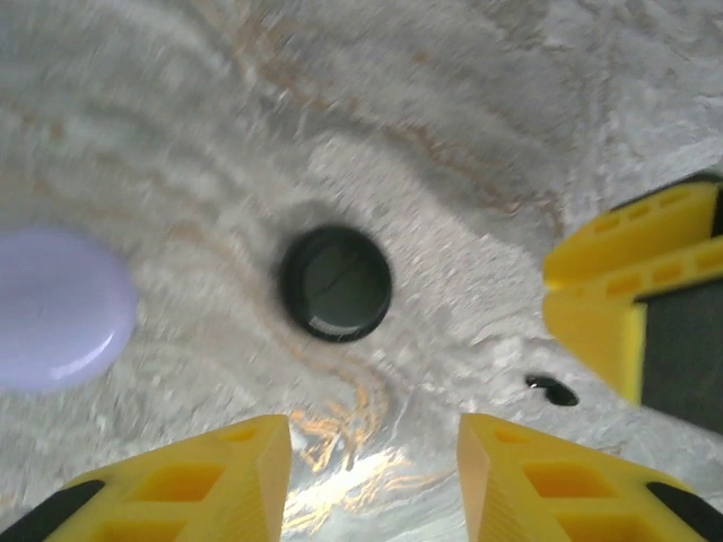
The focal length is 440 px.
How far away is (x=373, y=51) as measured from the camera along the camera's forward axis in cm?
20.5

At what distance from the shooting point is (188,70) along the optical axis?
0.165 m

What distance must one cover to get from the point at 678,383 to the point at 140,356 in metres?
0.171

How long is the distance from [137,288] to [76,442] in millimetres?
54

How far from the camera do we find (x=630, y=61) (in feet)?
1.009

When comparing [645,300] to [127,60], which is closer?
[645,300]

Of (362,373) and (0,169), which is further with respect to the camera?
(362,373)

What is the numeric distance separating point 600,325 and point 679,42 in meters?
0.333

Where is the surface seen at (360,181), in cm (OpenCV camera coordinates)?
(-0.3, -4.1, 20.1)

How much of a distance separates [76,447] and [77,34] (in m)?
0.139

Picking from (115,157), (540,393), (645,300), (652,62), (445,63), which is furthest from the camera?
(652,62)

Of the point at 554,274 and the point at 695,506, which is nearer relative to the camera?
the point at 695,506

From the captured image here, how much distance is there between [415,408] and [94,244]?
15.2 cm

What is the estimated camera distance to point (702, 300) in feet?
0.366

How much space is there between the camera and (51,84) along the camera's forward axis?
0.144 meters

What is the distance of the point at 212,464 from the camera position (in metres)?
0.067

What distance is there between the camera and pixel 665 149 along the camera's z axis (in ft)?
1.080

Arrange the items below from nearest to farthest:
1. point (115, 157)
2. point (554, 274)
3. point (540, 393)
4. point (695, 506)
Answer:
point (695, 506) → point (115, 157) → point (554, 274) → point (540, 393)

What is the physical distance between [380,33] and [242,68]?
71mm

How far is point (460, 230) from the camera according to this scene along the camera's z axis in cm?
22.9

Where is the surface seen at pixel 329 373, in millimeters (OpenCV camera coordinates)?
(-16, 44, 192)

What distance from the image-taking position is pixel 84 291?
0.431 feet

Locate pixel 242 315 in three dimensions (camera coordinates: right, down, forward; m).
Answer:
(-0.049, 0.017, 0.174)
